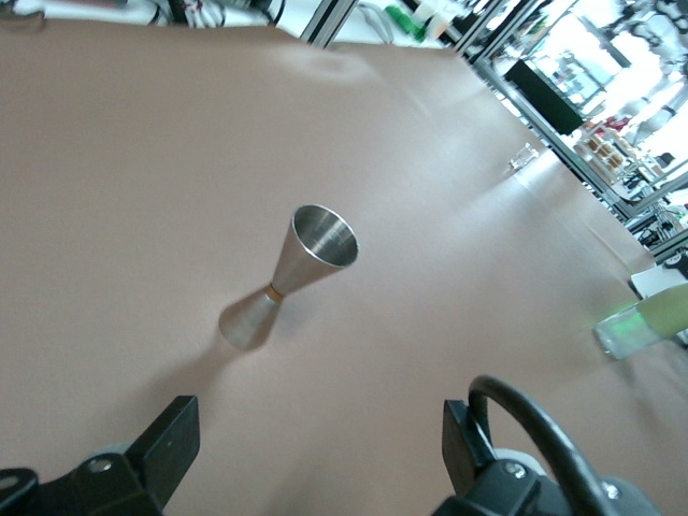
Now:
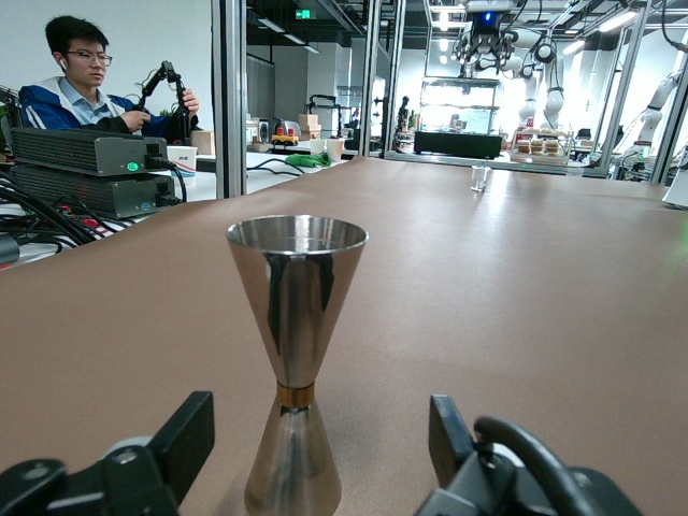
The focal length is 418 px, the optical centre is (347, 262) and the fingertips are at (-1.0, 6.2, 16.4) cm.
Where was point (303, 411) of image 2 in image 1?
[274, 302]
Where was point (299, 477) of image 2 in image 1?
[252, 326]
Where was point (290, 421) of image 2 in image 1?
[264, 303]
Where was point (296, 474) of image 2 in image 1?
[251, 325]
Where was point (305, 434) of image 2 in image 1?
[268, 312]
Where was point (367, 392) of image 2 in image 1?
[311, 296]
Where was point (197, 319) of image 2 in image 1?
[238, 171]
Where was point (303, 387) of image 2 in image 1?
[280, 295]
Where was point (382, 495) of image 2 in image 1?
[285, 356]
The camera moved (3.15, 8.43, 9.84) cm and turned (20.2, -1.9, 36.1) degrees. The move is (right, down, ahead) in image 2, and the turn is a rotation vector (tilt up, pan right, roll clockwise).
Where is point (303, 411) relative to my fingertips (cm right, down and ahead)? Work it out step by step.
Match in image 1: (274, 302)
Lens distortion: small
Corrected for the turn = (274, 302) rotated by (-20.2, 1.9, -36.1) degrees = (370, 489)
Parallax in y = 489 - 411 = 78 px
Pixels from centre = 489 - 262 = 227 px
Depth = (focal length * move down - pixels from centre * move ahead) / parallax = (418 * 8.43 - 227 * 9.84) / 78 = (3523.74 - 2233.68) / 78 = 1290.06 / 78 = 16.5 cm
Right of the camera = (x - centre x) * depth / focal length = (303 - 347) * 16.5 / 418 = -1.7 cm
Down from the camera = (y - centre y) * depth / focal length = (411 - 262) * 16.5 / 418 = 5.9 cm
From the fingertips = (right, down, depth) - fingertips = (-1.7, 5.9, 16.5) - (-1.0, 6.2, 16.4) = (-0.7, -0.3, 0.1) cm
Between the fingers? yes
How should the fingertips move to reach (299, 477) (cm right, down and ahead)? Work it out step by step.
Match in image 1: (252, 326)
Lens distortion: small
Corrected for the turn = (252, 326) rotated by (-20.2, 1.9, -36.1) degrees = (366, 530)
Parallax in x = 366 - 299 = 67 px
Pixels from centre = 366 - 347 = 19 px
Depth = (focal length * move right - pixels from centre * move ahead) / parallax = (418 * 3.15 - 19 * 9.84) / 67 = (1316.7 - 186.96) / 67 = 1129.74 / 67 = 16.9 cm
Right of the camera = (x - centre x) * depth / focal length = (299 - 347) * 16.9 / 418 = -1.9 cm
Down from the camera = (y - centre y) * depth / focal length = (477 - 262) * 16.9 / 418 = 8.7 cm
From the fingertips = (right, down, depth) - fingertips = (-1.9, 8.7, 16.9) - (-1.0, 6.2, 16.4) = (-0.9, 2.5, 0.5) cm
Between the fingers? no
